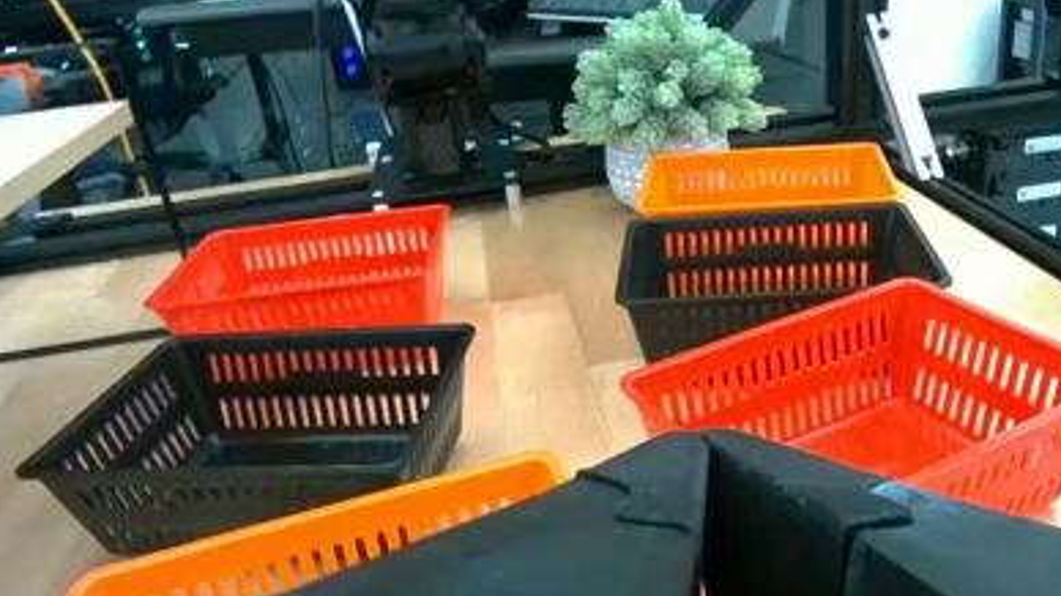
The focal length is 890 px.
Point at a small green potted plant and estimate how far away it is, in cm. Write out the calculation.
Pixel: (671, 77)
Edge pixels: (580, 139), (741, 44)
Apparent size = √((741 − 580)² + (139 − 44)²) = 187 px
True size ≈ 12.9 cm
Distance from the camera = focal length × true size / apparent size = 890 × 12.9 / 187 = 61.4 cm
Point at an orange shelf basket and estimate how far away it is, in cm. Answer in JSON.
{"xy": [750, 181], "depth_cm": 58.0}
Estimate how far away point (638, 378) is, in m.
0.342
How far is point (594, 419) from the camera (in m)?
0.419
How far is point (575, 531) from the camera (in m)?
0.061
